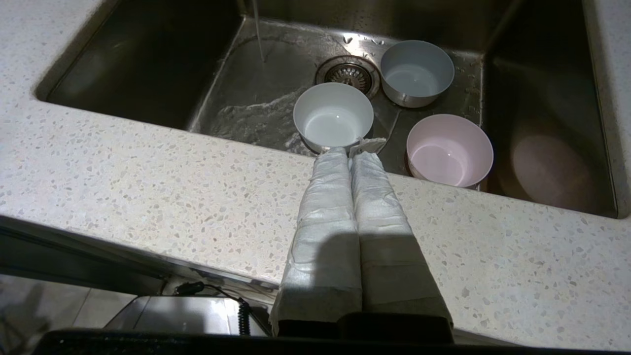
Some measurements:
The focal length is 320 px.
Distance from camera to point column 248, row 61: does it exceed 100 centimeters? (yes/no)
No.

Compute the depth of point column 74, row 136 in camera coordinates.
About 25.3 centimeters.

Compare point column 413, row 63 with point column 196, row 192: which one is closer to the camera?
Point column 196, row 192.

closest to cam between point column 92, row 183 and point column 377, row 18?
Point column 92, row 183.

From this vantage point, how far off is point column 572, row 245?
About 21.2 centimeters.

